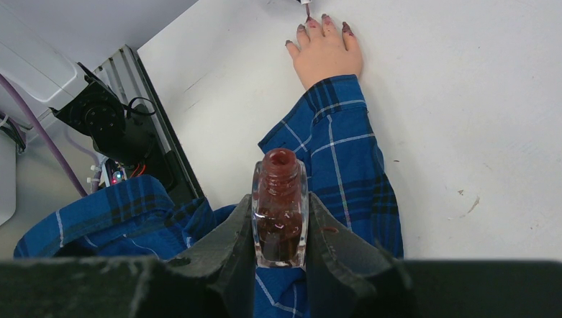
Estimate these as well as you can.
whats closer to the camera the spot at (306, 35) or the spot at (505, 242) The nearer one is the spot at (505, 242).
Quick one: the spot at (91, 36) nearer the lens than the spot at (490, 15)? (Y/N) N
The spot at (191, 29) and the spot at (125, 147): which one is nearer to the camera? The spot at (125, 147), it seems.
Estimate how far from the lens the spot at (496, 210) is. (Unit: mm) It's 278mm away.
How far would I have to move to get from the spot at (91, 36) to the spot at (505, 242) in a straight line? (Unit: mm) About 759mm, straight-line.
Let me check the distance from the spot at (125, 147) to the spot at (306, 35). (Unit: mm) It's about 300mm.
